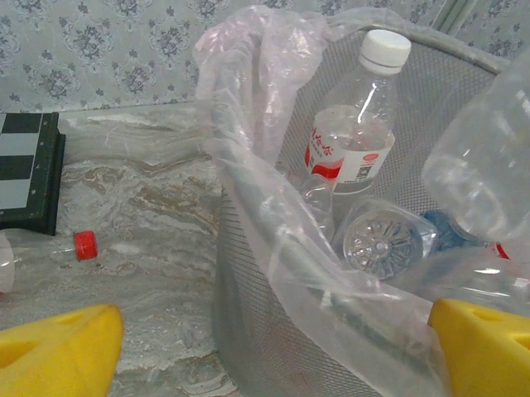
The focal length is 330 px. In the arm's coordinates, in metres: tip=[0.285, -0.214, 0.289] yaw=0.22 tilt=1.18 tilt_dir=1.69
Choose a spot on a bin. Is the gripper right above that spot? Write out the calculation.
Bin: at (435, 68)
Spot straight below the gripper: below the image
Offset right in the image ≈ 0.122 m
Offset up in the image ≈ 0.196 m
Image right, in the arm's axes = (cos(yaw), sin(yaw)) = (cos(0.22), sin(0.22)) = (0.976, 0.218)
Image up, in the arm's axes = (-sin(yaw), cos(yaw)) = (-0.218, 0.976)
Move = offset right · image right + offset up · image up = 0.122 · (0.976, 0.218) + 0.196 · (-0.218, 0.976) = (0.076, 0.218) m
Goal = tip + move = (0.285, -0.214) + (0.076, 0.218) = (0.361, 0.004) m
Length of the move = √(0.076² + 0.218²) = 0.231 m
Lined up (within 0.02 m)? 0.231 ≥ 0.02, so no
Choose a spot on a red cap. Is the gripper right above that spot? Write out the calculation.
Red cap: at (85, 243)
Spot straight below the gripper: below the image
Offset right in the image ≈ -0.148 m
Offset up in the image ≈ 0.154 m
Image right, in the arm's axes = (cos(yaw), sin(yaw)) = (cos(0.22), sin(0.22)) = (0.976, 0.218)
Image up, in the arm's axes = (-sin(yaw), cos(yaw)) = (-0.218, 0.976)
Move = offset right · image right + offset up · image up = -0.148 · (0.976, 0.218) + 0.154 · (-0.218, 0.976) = (-0.178, 0.118) m
Goal = tip + move = (0.285, -0.214) + (-0.178, 0.118) = (0.107, -0.096) m
Length of the move = √((-0.178)² + 0.118²) = 0.214 m
Lined up (within 0.02 m)? 0.214 ≥ 0.02, so no
